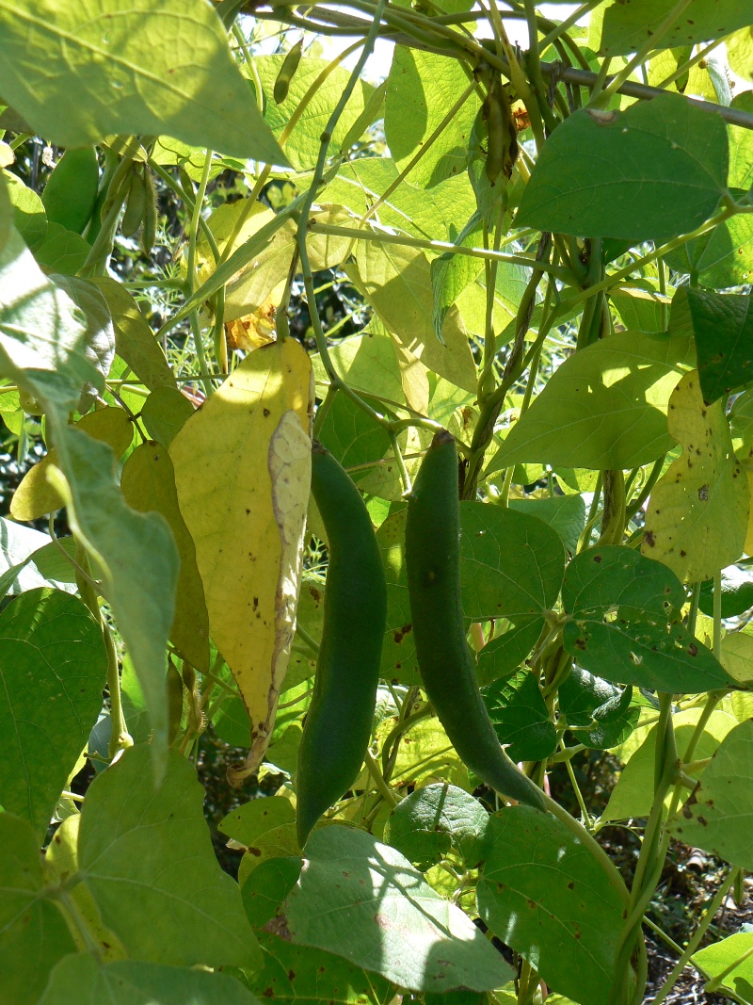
Query: What's the z-distance of the green bean pod near column 342, row 647 from the camera in metres?
Result: 0.44m
Query: Check whether the spot at column 370, row 607 lies at a greater depth than the spot at column 682, row 473.
Result: No
Query: Is the yellow leaf near column 251, row 516 nearer than 0.2m to the camera or not?
Result: No
